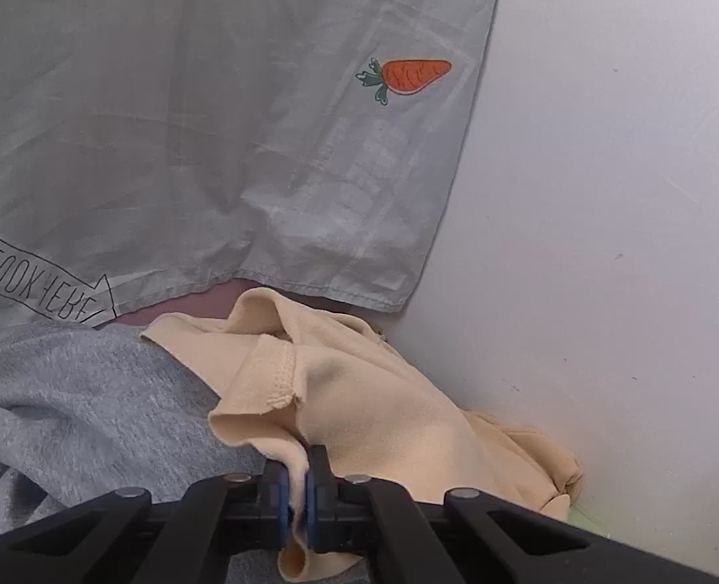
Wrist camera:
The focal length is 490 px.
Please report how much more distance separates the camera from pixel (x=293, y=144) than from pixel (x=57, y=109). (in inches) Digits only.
5.6
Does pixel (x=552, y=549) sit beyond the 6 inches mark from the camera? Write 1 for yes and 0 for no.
0
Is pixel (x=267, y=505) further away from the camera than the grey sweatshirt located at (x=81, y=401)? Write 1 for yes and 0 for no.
0
